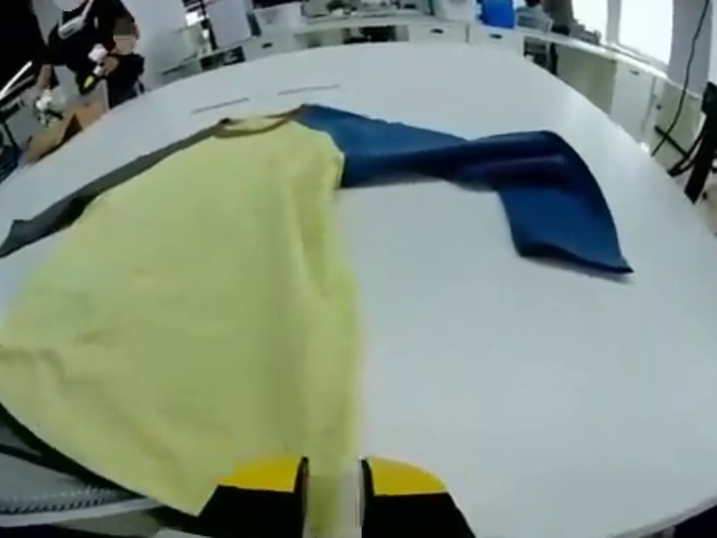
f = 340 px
> Please tell me the depth of the surface at column 295, row 32 as seen from the camera. Report lengths in inches.
About 76.3 inches.
> Ranking the blue sleeve located at column 519, row 183 and the surface at column 242, row 345 by distance from the camera, which comes out farther?
The blue sleeve located at column 519, row 183.
> Please report the distance between the lens and the counter located at column 567, row 383. Report lengths in inches.
About 5.3 inches.
